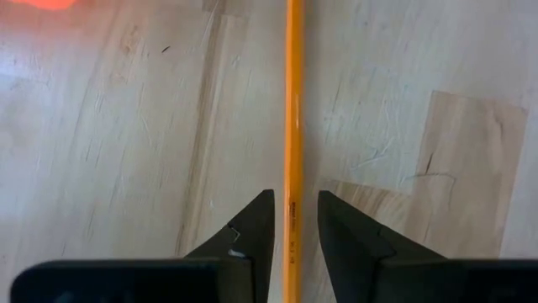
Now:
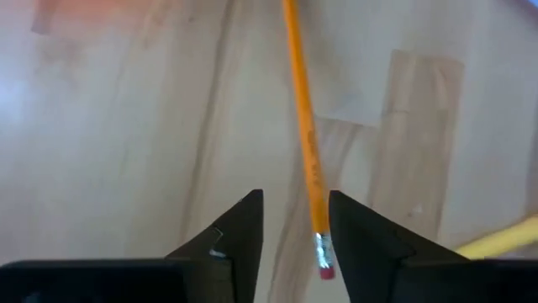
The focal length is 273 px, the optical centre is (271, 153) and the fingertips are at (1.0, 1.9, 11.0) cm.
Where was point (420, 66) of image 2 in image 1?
[470, 111]
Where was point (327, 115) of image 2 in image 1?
[343, 179]
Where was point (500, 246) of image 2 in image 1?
out of view
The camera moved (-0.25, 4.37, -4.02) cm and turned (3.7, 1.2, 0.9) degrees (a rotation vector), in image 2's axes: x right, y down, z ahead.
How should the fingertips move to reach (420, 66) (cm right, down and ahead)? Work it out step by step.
Match in image 1: (470, 111)
Lens distortion: small
With the camera's turn undone = (470, 111) rotated by (-3.7, -1.2, -0.9) degrees = (459, 126)
Disparity in y = 126 - 66 = 60 px
Pixels from centre = 126 - 153 = -27 px
Depth = (focal length * move down - pixels from centre * move ahead) / disparity = (273 * 4.37 - (-27) * (-4.02)) / 60 = (1193.01 - 108.54) / 60 = 1084.47 / 60 = 18.1 cm
Right of the camera ≈ 10.1 cm
Down from the camera ≈ -5.8 cm
From the fingertips = (right, down, depth) - fingertips = (10.1, -5.8, 18.1) - (1.0, 1.9, 11.0) = (9.1, -7.7, 7.1) cm
Is that point where the fingertips would close? no
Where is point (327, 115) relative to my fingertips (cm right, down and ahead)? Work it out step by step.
Match in image 1: (343, 179)
Lens distortion: small
With the camera's turn undone = (343, 179) rotated by (-3.7, -1.2, -0.9) degrees = (338, 196)
Disparity in y = 196 - 115 = 81 px
Pixels from centre = 196 - 153 = 43 px
Depth = (focal length * move down - pixels from centre * move ahead) / disparity = (273 * 4.37 - 43 * (-4.02)) / 81 = (1193.01 - (-172.86)) / 81 = 1365.87 / 81 = 16.9 cm
Right of the camera = (x - centre x) * depth / focal length = (327 - 271) * 16.9 / 273 = 3.5 cm
Down from the camera = (y - centre y) * depth / focal length = (115 - 153) * 16.9 / 273 = -2.4 cm
From the fingertips = (right, down, depth) - fingertips = (3.5, -2.4, 16.9) - (1.0, 1.9, 11.0) = (2.5, -4.3, 5.9) cm
Is that point where the fingertips would close? no
